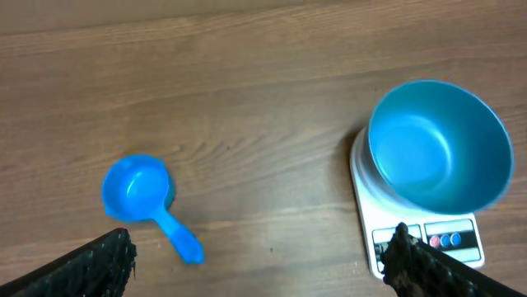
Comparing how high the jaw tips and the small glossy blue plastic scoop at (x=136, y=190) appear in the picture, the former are lower.
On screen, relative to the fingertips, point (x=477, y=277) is lower.
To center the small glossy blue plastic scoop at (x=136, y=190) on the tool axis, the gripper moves 18.6 centimeters to the left and 15.0 centimeters down.
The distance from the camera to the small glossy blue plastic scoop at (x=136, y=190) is 38.6 centimeters.
